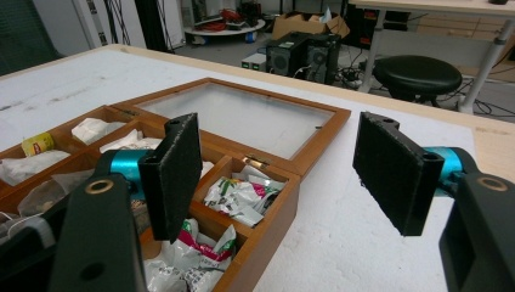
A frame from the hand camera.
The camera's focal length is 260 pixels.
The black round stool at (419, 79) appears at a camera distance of 95.0 centimetres.
